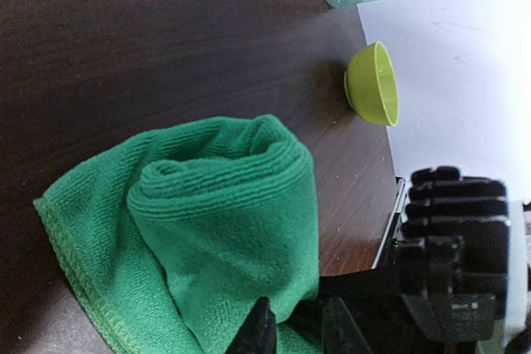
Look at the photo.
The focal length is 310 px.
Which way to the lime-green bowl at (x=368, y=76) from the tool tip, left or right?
right
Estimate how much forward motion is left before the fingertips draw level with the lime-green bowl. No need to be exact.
28 centimetres
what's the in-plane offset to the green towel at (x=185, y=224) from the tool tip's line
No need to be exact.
left 4 centimetres; up 3 centimetres
